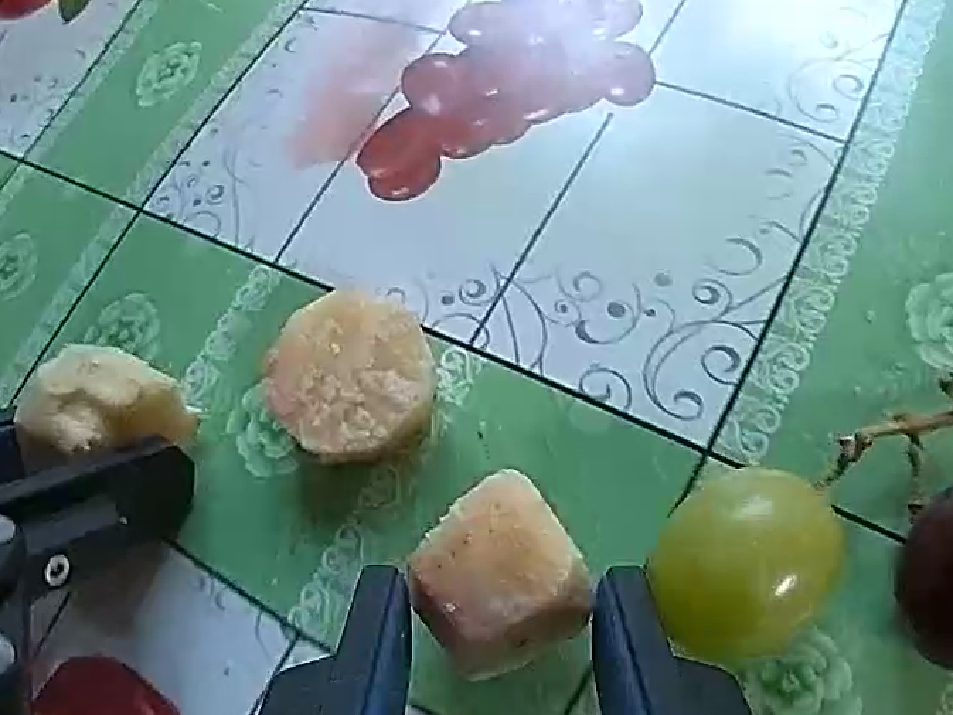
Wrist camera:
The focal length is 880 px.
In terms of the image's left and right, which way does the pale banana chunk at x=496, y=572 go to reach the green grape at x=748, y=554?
right
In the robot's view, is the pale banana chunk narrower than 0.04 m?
yep
